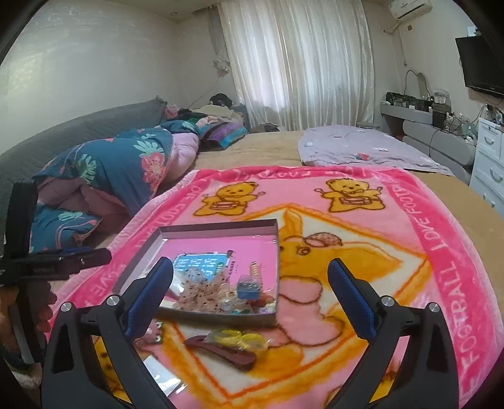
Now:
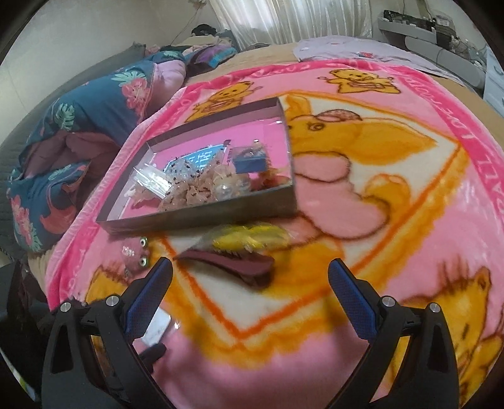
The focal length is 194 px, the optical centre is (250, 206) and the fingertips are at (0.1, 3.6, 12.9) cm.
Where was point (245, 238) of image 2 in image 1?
[239, 342]
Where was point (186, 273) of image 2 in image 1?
[192, 354]
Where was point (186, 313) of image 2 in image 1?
[191, 380]
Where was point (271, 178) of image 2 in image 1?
[261, 298]
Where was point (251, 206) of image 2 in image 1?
[245, 321]
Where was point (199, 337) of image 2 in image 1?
[200, 395]
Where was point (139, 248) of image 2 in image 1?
[155, 328]
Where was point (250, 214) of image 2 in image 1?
[244, 324]
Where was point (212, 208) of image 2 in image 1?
[217, 317]
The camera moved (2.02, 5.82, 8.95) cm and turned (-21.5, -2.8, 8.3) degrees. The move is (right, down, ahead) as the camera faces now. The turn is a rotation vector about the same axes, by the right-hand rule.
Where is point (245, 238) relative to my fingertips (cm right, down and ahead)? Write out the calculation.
Same point in image 1: (239, 342)
Lens distortion: too large to triangulate
Estimated depth ~ 15.5 cm
Right of the camera = (x - centre x) * depth / focal length = (245 - 250) * 15.5 / 194 = -0.4 cm
Down from the camera = (y - centre y) * depth / focal length = (238 - 206) * 15.5 / 194 = 2.6 cm
Offset = (right, down, depth) - fingertips = (-0.4, 2.6, 15.5) - (0.1, 3.6, 12.9) = (-0.5, -1.0, 2.6) cm
Between the fingers? no
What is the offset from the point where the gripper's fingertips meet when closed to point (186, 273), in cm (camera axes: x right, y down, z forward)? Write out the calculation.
Same point in image 1: (192, 354)
Lens distortion: too large to triangulate
Estimated depth ~ 17.9 cm
Right of the camera ~ -6.4 cm
Down from the camera ~ 6.7 cm
Offset = (right, down, depth) - fingertips = (-6.4, 6.7, 17.9) - (0.1, 3.6, 12.9) = (-6.5, 3.1, 5.0) cm
Between the fingers? no
